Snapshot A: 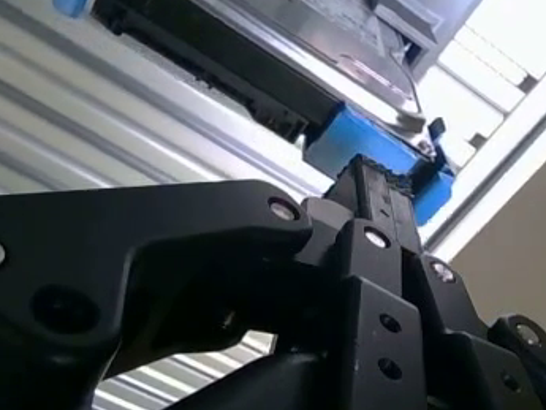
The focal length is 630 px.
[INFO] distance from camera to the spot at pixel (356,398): 74 mm
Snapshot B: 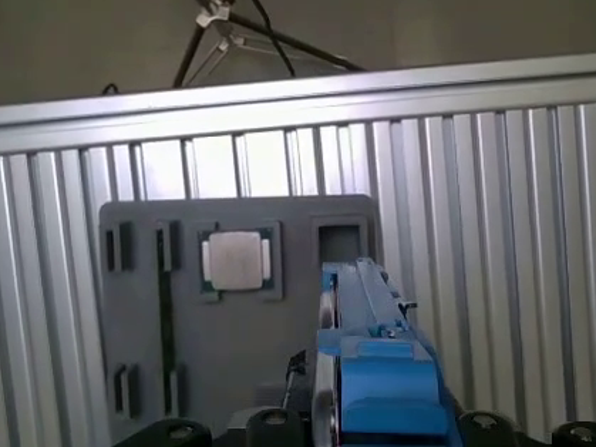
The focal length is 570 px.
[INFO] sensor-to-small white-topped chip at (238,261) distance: 409 mm
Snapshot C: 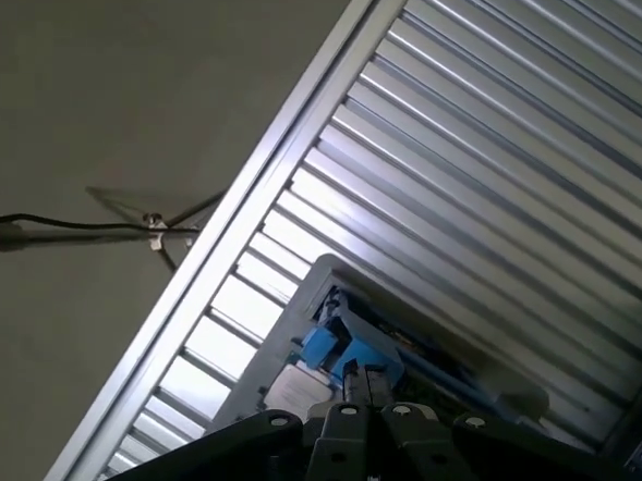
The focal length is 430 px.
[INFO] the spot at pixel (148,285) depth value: 1083 mm
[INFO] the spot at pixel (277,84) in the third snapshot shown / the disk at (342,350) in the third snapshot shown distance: 976 mm
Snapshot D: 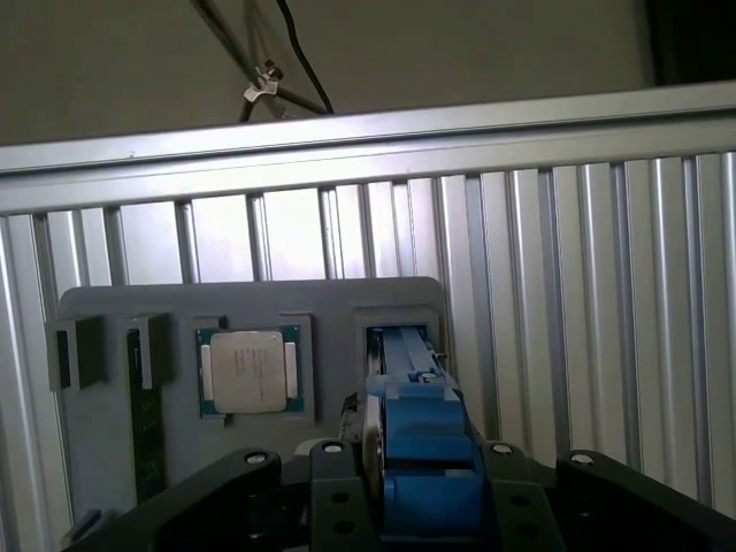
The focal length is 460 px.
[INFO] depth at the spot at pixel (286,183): 247 mm
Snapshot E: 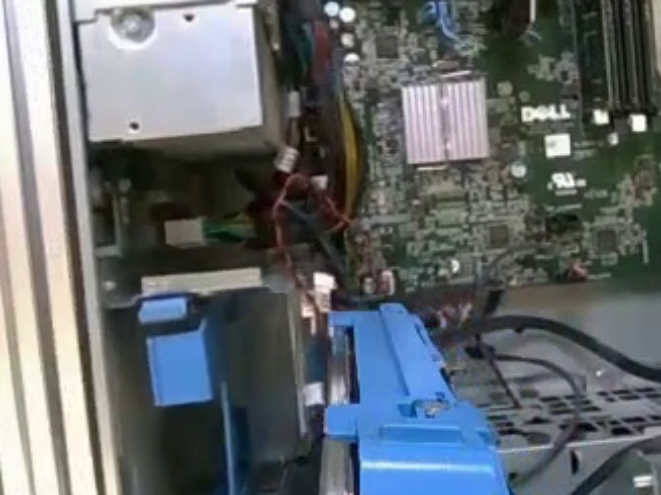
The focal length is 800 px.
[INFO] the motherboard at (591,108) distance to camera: 433 mm
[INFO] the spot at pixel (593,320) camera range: 453 mm
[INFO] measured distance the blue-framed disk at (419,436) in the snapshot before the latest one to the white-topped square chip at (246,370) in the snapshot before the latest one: 141 mm
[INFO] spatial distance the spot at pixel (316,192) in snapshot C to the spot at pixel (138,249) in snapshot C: 874 mm
